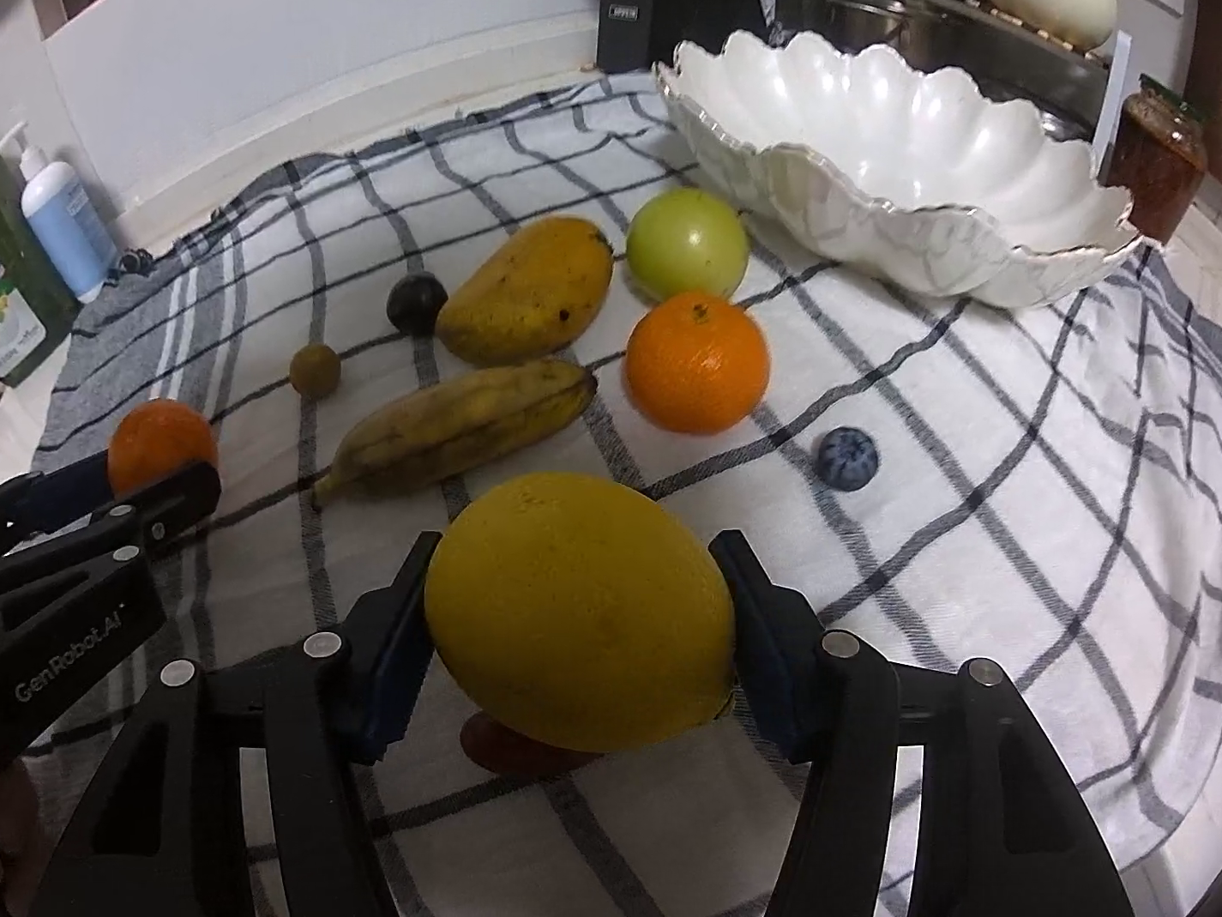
Would turning the camera right swing it away from or toward the white scalloped bowl located at (926,184)?
Answer: toward
In image coordinates where x increases rightward, what sign, negative or positive, does the horizontal displacement from the blueberry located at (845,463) to the banana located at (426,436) have?
Answer: negative
Suppose the image is mirrored so that its top and bottom trade places. Is the banana then on the left or right side?
Answer: left
To tow the blueberry toward the nearer side edge of the picture, do you pull it right?
Answer: yes
If you stood in front of the camera looking at it, would the white scalloped bowl located at (926,184) be on your left?
Answer: yes
